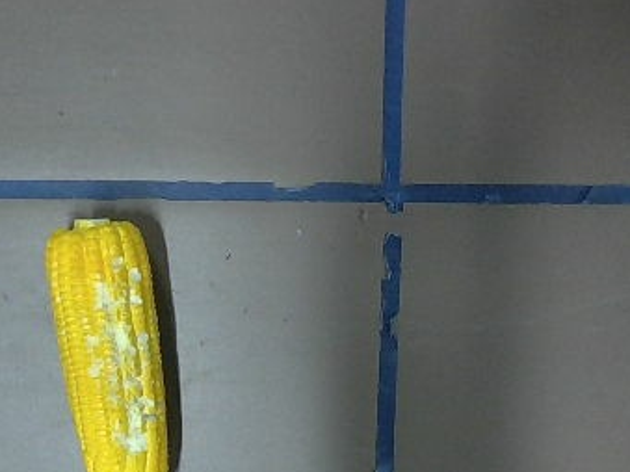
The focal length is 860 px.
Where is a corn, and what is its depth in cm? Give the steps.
Pixel: (99, 264)
Edge pixels: (67, 395), (163, 383)
Span in pixels = sqrt((163 - 67)^2 + (395 - 383)^2) = 97 px
Real span: about 4.4 cm
Depth = focal length * real span / span in pixels = 860 * 4.4 / 97 = 39.0 cm
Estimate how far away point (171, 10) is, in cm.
38.0
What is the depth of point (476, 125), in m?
0.39
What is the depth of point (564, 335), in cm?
41.2
